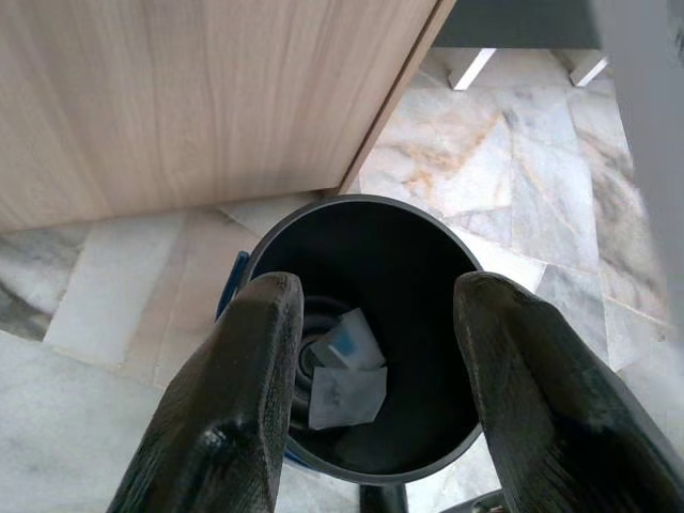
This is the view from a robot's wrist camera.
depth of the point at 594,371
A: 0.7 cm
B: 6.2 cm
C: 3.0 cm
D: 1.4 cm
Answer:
B
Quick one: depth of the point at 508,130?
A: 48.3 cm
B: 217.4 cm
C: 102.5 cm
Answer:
C
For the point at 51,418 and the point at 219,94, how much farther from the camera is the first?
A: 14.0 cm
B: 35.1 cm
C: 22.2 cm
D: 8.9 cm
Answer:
A
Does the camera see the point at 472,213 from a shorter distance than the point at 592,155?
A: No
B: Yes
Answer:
B
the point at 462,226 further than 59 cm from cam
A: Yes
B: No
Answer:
A
